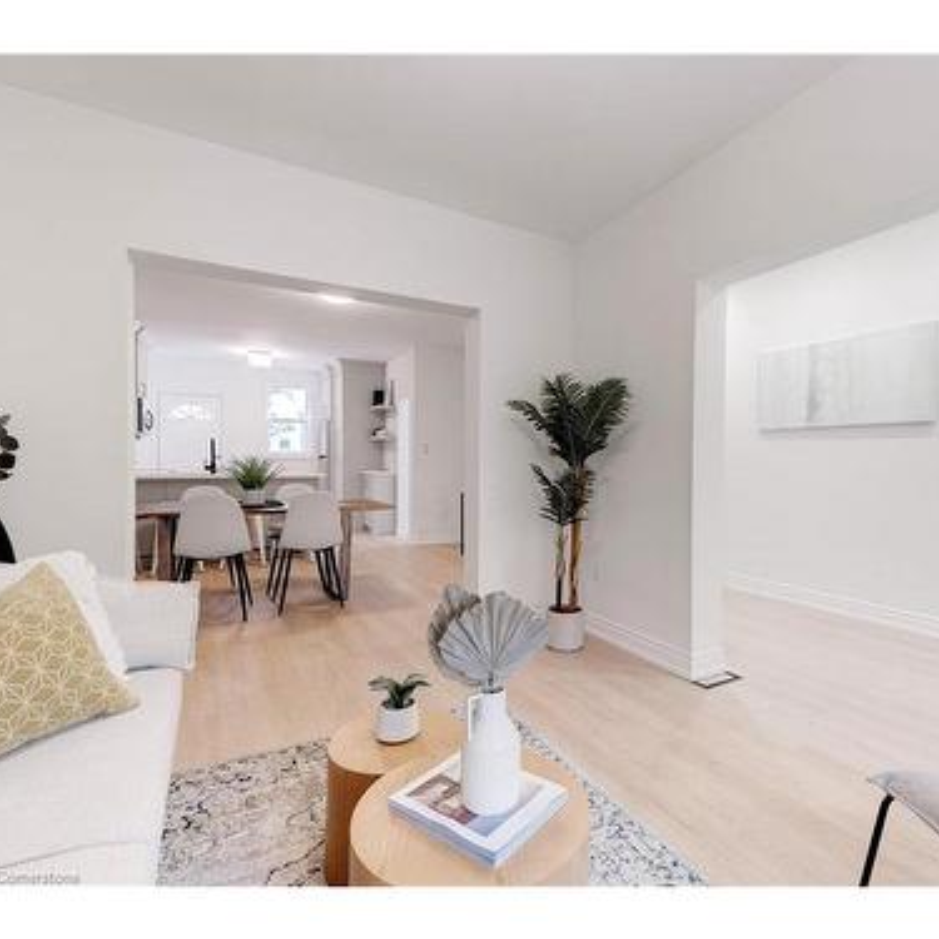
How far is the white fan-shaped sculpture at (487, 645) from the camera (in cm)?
103.2
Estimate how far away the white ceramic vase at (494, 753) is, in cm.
103.5
